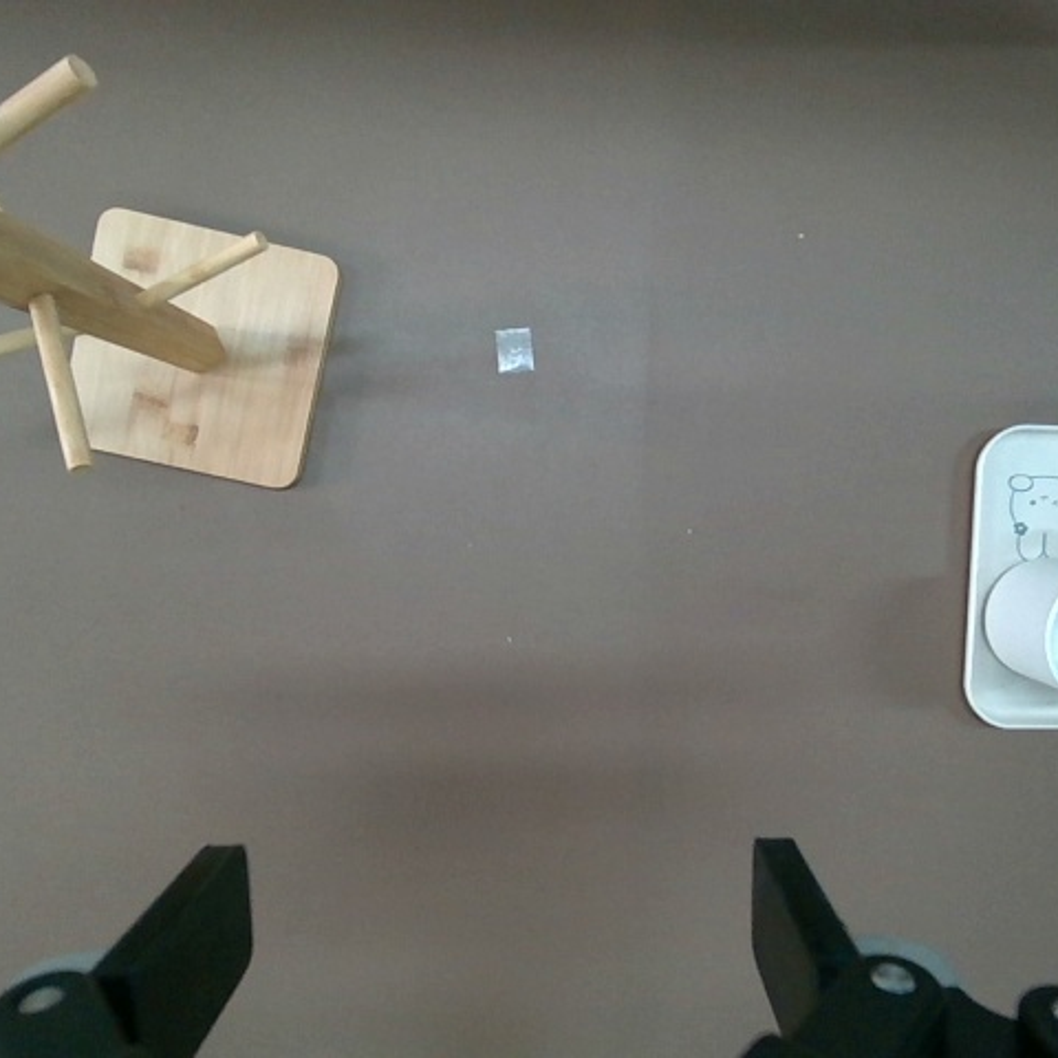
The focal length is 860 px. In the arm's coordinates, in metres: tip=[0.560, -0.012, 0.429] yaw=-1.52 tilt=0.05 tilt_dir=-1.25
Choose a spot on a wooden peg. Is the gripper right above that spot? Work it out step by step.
Wooden peg: pixel (65, 78)
Going straight down, the gripper lands at: (519, 581)
Gap right in the image ≈ -0.125 m
Gap up in the image ≈ 0.193 m
Image right, in the arm's axes = (cos(yaw), sin(yaw)) = (cos(-1.52), sin(-1.52)) = (0.051, -0.999)
Image up, in the arm's axes = (-sin(yaw), cos(yaw)) = (0.999, 0.051)
Move = gap right × image right + gap up × image up = -0.125 × (0.051, -0.999) + 0.193 × (0.999, 0.051) = (0.186, 0.135) m
Target = tip + move = (0.560, -0.012) + (0.186, 0.135) = (0.746, 0.123) m
Distance to move = √(0.186² + 0.135²) = 0.230 m
Lined up (within 0.02 m)? 0.230 ≥ 0.02, so no
